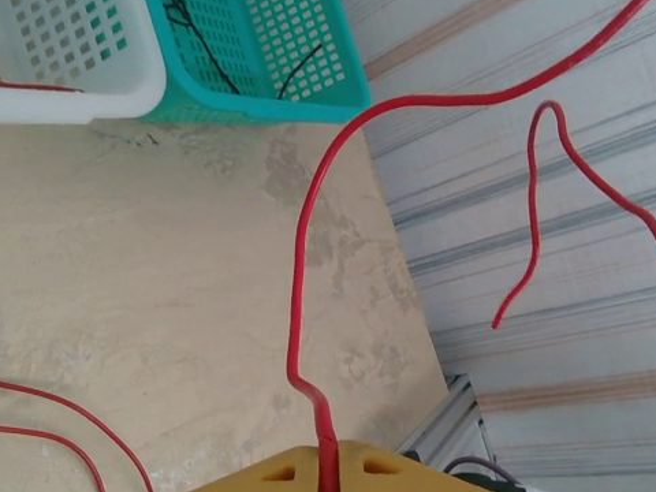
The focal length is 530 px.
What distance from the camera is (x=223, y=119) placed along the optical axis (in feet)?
1.561

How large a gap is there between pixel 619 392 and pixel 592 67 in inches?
16.32

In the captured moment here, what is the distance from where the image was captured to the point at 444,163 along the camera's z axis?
0.765 meters

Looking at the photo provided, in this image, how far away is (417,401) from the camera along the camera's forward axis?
2.194 ft

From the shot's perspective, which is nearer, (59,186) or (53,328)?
(53,328)

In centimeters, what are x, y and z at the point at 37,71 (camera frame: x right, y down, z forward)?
(-19.4, -11.6, 35.6)

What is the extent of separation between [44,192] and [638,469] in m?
0.772

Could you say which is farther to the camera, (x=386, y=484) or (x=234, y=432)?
(x=234, y=432)

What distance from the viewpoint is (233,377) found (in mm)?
443

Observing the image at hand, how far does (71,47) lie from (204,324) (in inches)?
8.75

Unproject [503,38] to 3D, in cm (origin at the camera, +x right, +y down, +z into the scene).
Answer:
(22.6, -26.6, 69.8)

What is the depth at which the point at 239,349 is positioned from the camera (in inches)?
18.08

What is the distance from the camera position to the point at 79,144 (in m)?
0.392

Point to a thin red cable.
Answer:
[295,290]

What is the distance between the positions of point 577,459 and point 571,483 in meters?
0.039

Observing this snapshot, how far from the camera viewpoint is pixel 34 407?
0.315m

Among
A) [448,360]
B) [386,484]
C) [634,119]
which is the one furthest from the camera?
[448,360]

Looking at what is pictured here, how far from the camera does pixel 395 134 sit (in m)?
0.798
